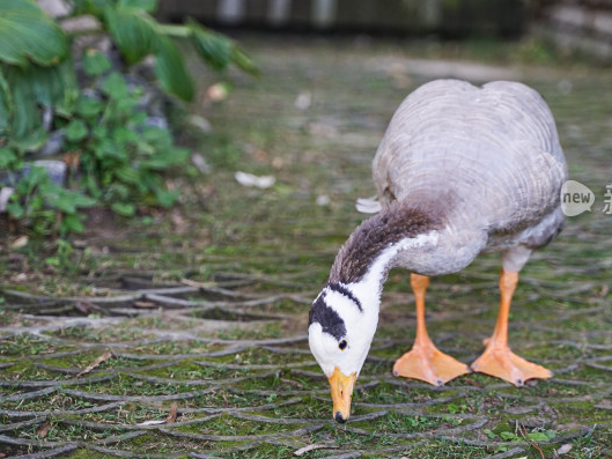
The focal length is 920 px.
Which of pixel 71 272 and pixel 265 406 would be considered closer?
pixel 265 406

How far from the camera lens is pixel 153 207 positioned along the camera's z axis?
520 cm

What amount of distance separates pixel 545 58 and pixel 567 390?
626cm

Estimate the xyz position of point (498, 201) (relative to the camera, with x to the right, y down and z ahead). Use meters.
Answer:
(0.69, -0.10, 3.29)

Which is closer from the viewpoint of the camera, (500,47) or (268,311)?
(268,311)

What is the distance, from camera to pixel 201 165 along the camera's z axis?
19.2 feet

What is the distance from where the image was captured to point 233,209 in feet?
17.4

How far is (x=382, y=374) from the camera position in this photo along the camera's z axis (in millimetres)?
3745

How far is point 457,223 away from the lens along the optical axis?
125 inches

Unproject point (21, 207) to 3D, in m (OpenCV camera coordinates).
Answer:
(-1.43, -0.11, 4.68)

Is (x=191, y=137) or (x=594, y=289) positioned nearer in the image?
(x=594, y=289)

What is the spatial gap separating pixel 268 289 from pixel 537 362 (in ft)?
4.29

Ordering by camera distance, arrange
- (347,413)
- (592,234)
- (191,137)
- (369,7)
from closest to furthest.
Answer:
(347,413), (592,234), (191,137), (369,7)

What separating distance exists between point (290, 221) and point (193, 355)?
5.28ft

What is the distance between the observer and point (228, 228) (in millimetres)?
5051

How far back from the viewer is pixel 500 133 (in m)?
3.47

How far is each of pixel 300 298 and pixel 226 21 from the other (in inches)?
224

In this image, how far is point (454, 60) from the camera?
900 cm

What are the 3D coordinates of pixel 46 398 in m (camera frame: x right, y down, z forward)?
(-0.93, 0.61, 3.39)

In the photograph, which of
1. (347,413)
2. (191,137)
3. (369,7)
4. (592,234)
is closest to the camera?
(347,413)

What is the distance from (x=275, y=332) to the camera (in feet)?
13.1

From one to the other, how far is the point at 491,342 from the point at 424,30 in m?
6.52

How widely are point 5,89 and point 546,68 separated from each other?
19.4 ft
